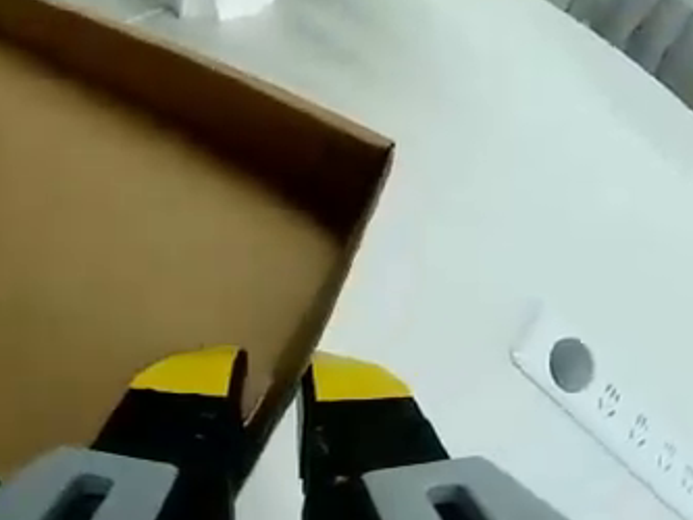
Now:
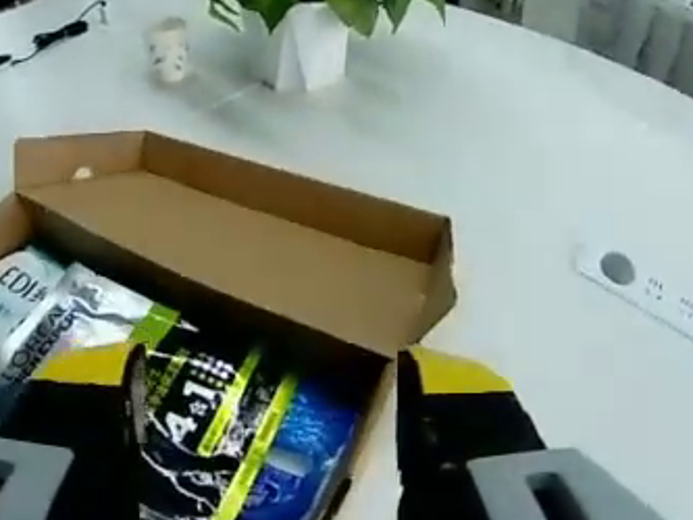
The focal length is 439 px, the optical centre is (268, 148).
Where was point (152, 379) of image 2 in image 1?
out of view
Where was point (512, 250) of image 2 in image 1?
[434, 323]
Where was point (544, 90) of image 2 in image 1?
[531, 71]
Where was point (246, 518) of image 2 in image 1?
out of view
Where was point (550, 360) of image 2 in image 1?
hidden
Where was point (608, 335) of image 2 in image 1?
[529, 471]
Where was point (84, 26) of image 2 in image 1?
out of view
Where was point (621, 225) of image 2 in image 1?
[592, 297]
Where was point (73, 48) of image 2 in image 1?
out of view
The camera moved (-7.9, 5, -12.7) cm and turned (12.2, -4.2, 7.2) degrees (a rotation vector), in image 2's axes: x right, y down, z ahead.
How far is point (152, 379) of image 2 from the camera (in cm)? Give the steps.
Same point in image 1: out of view, so can't triangulate
Estimated depth ≈ 20.0 cm
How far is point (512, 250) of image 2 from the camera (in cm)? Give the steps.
Same point in image 1: (434, 323)
Lens distortion: too large to triangulate
Estimated depth ≈ 33.1 cm
